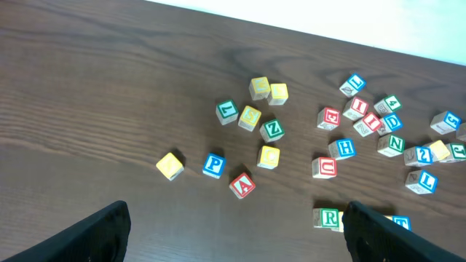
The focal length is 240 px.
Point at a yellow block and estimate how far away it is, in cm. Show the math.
Pixel: (439, 149)
Endpoints: (434, 142), (444, 157)
Apparent size = √((444 - 434)² + (157 - 142)²) = 18 px
Real size ≈ 3.1 cm
Depth = focal length · real size / apparent size = 240 · 3.1 / 18 = 41.3 cm
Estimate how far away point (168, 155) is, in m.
0.374
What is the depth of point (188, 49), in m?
0.478
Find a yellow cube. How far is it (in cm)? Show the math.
Pixel: (170, 167)
Endpoints: (162, 158), (177, 174)
Apparent size = √((177 - 162)² + (174 - 158)²) = 22 px
Real size ≈ 3.4 cm
Depth = focal length · real size / apparent size = 240 · 3.4 / 22 = 37.1 cm
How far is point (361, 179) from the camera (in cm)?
42.8
